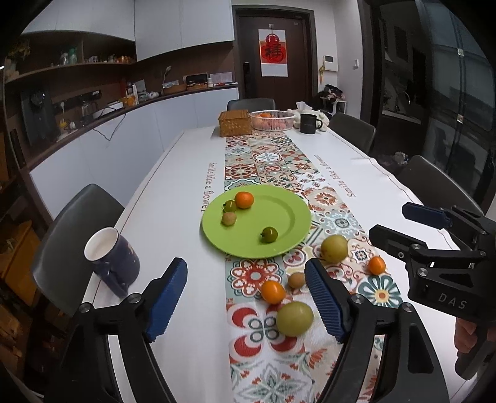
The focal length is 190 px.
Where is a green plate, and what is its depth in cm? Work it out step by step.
Pixel: (288, 217)
Edges: (201, 218), (311, 225)
Size in the image = √((311 − 201)² + (225 − 218)²) = 110 px
Physical size ≈ 21.7 cm
Depth = focal length × physical size ÷ size in the image = 190 × 21.7 ÷ 110 = 37.5 cm
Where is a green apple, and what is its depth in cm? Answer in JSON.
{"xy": [294, 318], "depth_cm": 19.6}
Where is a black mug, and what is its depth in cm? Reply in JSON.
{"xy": [308, 122], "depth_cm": 83.8}
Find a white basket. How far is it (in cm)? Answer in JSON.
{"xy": [272, 119], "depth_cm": 85.9}
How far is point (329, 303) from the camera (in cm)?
7.9
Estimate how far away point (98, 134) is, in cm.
82.3
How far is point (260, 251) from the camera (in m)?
0.31
